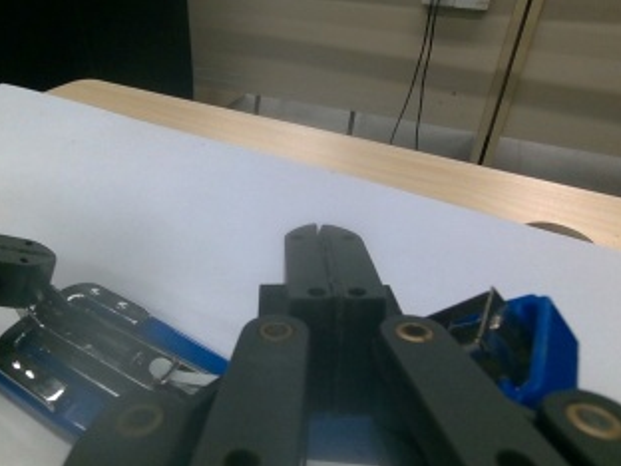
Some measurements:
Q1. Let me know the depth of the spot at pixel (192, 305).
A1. around 21.1 centimeters

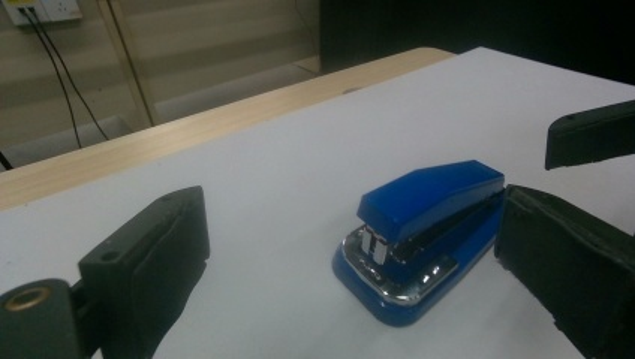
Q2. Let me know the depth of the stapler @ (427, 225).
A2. around 16.0 centimeters

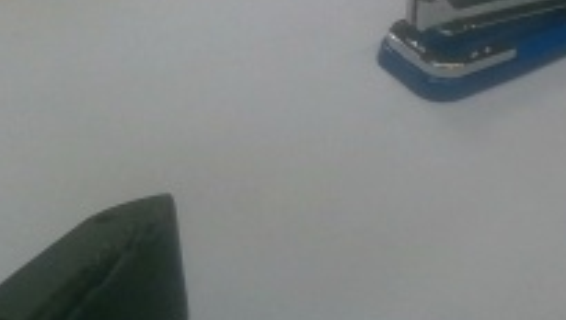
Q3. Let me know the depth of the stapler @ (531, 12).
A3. around 28.8 centimeters

